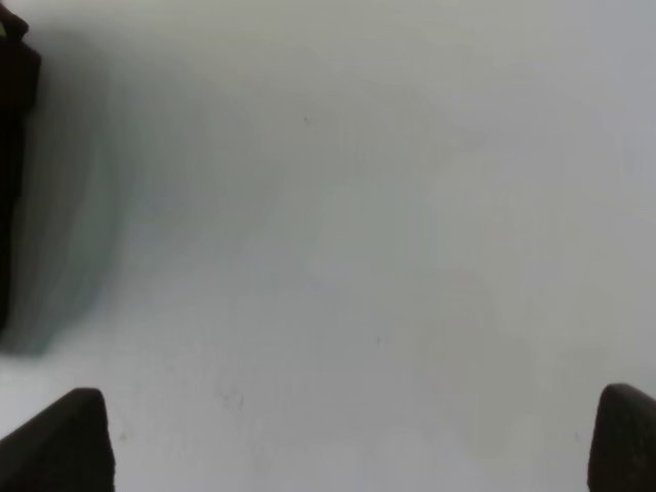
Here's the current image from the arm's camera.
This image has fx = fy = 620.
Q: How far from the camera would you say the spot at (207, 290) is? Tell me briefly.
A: 9.7 inches from the camera.
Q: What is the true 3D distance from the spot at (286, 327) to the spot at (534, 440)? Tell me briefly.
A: Around 3.7 inches, point to point.
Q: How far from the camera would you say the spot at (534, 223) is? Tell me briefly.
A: It's about 8.3 inches away.
